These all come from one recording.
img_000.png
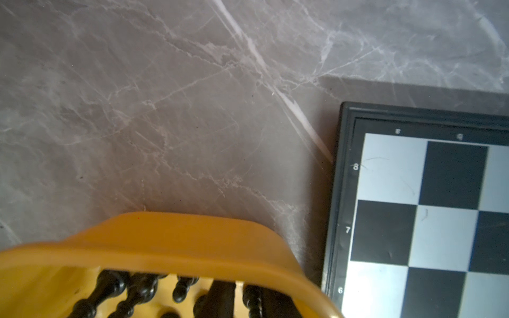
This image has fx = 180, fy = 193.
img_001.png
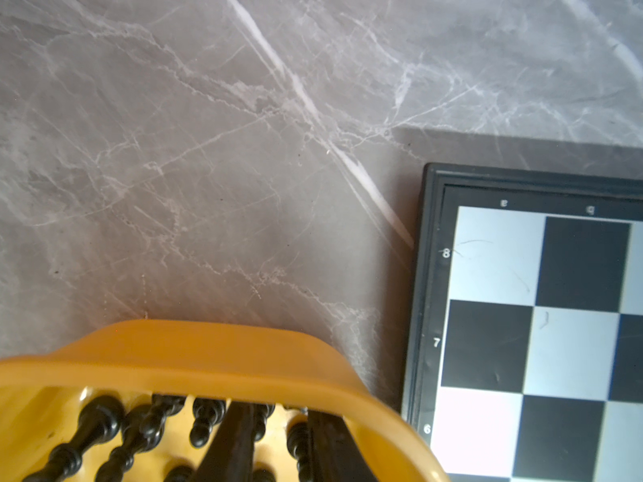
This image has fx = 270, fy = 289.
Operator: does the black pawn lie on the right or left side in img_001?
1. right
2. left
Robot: 2
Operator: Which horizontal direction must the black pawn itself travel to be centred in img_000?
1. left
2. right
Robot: 2
